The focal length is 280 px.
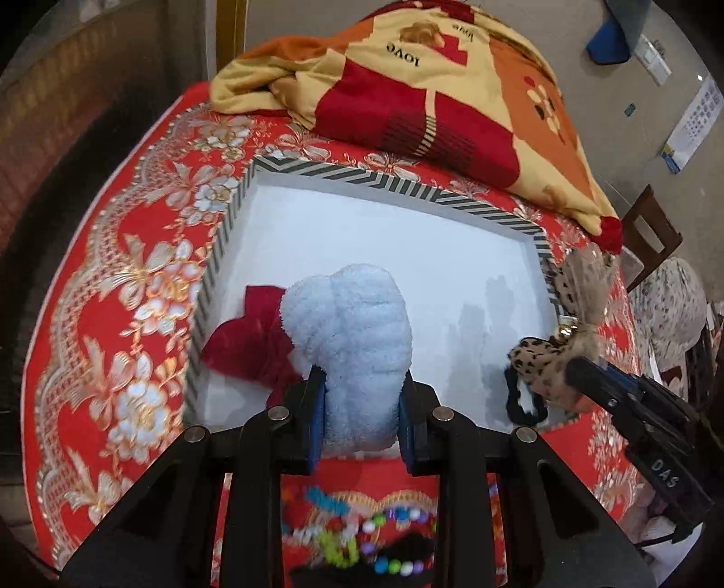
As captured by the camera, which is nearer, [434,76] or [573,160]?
[434,76]

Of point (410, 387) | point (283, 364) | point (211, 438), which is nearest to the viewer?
point (211, 438)

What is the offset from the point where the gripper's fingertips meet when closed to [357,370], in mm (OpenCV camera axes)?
(0, -10, -40)

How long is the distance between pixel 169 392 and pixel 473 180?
409mm

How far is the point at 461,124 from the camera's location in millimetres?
292

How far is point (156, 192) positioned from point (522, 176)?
44.5 centimetres

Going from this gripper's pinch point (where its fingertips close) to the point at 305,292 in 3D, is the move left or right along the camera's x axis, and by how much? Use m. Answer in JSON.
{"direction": "left", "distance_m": 0.020}

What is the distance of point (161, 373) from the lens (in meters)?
0.162

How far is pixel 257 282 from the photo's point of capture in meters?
0.206

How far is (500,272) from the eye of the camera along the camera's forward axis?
273mm

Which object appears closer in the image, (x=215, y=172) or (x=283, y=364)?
(x=283, y=364)

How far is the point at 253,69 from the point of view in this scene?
26.3 centimetres

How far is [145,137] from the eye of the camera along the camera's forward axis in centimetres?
24.5

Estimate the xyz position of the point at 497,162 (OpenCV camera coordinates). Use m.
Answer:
(0.181, -0.174, 0.299)

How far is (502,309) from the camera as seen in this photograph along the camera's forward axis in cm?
25.4

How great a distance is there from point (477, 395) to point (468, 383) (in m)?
0.014

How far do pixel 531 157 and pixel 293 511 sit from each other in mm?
493

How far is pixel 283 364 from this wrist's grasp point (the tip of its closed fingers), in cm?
6.3

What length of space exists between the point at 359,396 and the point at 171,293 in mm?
182

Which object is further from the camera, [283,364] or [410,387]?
[283,364]

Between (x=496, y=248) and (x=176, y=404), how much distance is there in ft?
1.118

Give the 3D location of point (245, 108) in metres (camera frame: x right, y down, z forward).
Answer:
(-0.147, -0.245, 0.281)

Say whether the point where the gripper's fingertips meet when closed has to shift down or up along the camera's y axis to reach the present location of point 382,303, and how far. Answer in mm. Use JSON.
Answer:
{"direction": "up", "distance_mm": 32}

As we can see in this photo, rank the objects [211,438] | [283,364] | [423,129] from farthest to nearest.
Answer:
[423,129] → [283,364] → [211,438]

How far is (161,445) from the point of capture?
141mm

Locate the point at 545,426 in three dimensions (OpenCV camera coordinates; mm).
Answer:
(183, 128, 207)

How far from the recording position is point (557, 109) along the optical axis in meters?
0.383
